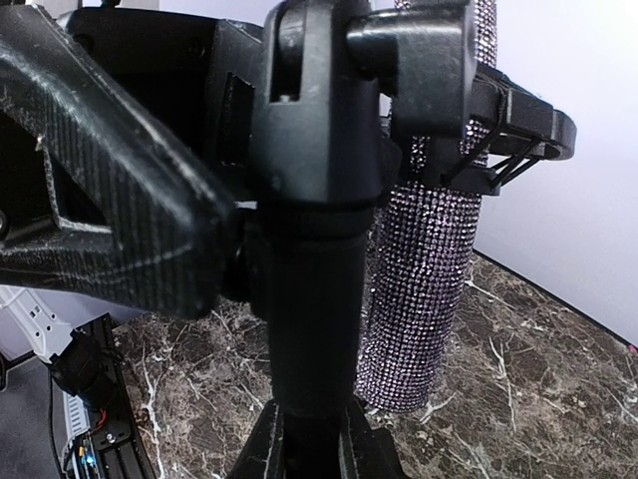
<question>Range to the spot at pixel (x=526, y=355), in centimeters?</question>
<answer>44.6 cm.</answer>
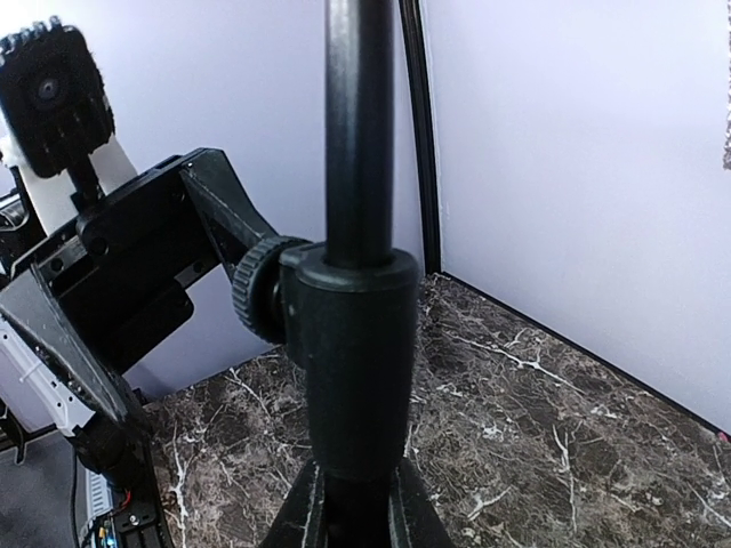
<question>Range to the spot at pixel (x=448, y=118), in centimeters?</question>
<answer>73.5 cm.</answer>
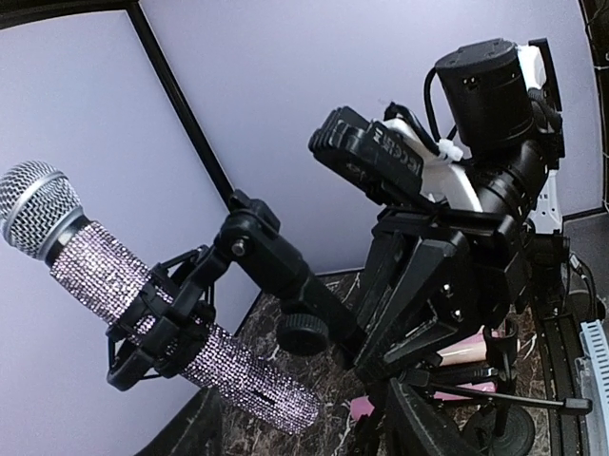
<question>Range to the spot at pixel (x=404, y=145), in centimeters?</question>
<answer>14.1 cm.</answer>
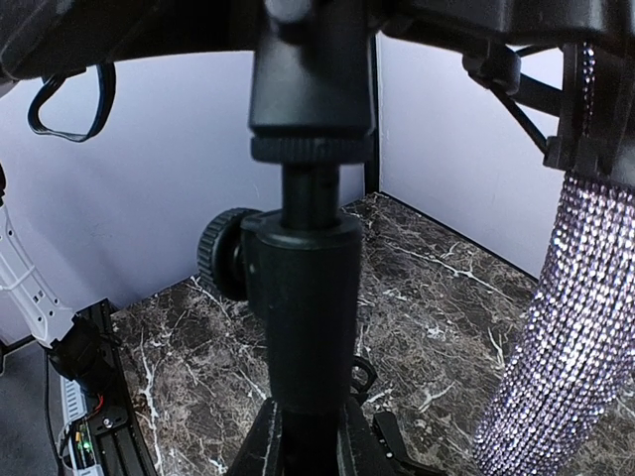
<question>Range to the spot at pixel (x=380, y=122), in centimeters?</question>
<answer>80.5 cm.</answer>
